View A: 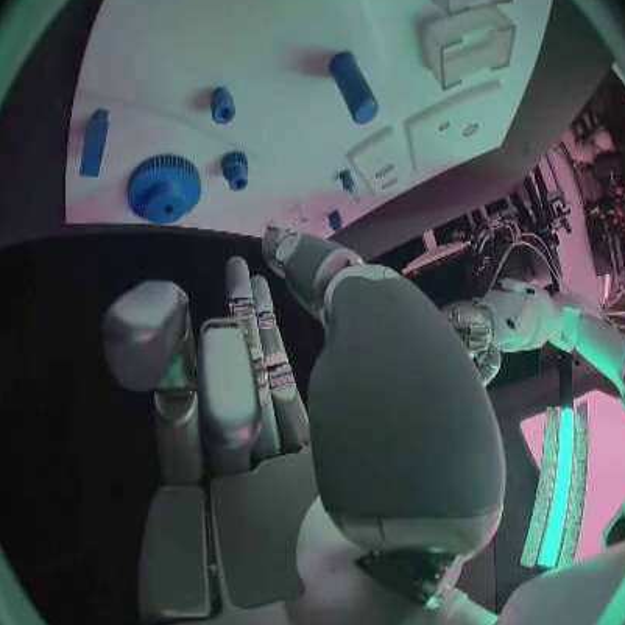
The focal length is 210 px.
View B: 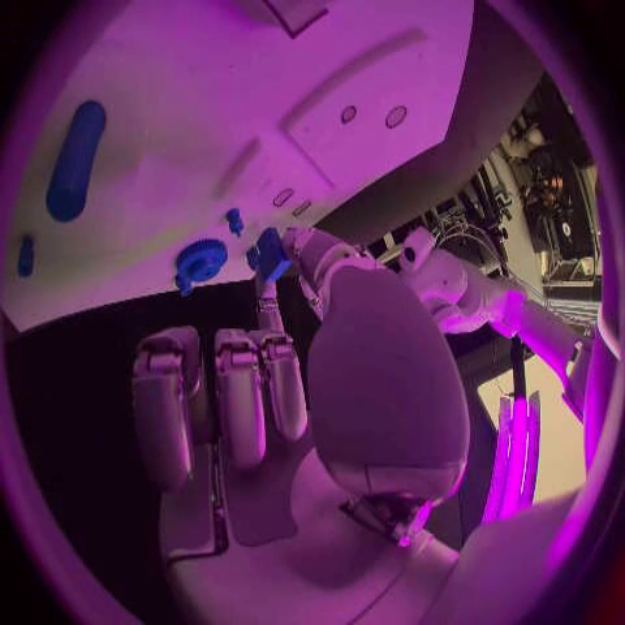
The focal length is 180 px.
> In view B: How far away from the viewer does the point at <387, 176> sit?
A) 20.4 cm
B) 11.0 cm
A
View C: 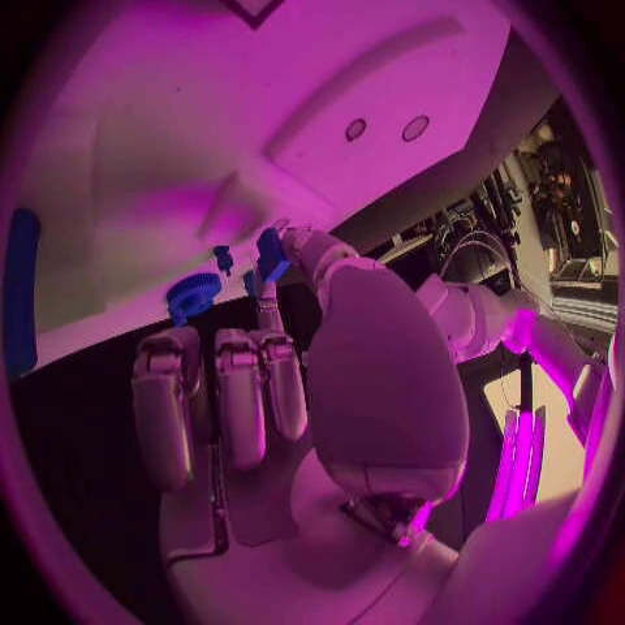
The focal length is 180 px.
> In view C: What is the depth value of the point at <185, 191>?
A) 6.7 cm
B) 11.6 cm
A
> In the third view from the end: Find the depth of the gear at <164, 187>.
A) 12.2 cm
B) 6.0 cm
A
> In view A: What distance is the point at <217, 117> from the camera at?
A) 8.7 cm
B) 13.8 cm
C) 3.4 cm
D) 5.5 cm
A
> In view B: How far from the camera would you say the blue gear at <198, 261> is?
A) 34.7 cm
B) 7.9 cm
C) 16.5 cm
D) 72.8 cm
C
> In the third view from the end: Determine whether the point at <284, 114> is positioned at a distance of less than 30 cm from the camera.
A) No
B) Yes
B
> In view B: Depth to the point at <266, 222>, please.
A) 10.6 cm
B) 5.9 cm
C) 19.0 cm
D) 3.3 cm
C
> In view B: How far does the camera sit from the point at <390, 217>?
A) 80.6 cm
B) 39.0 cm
B
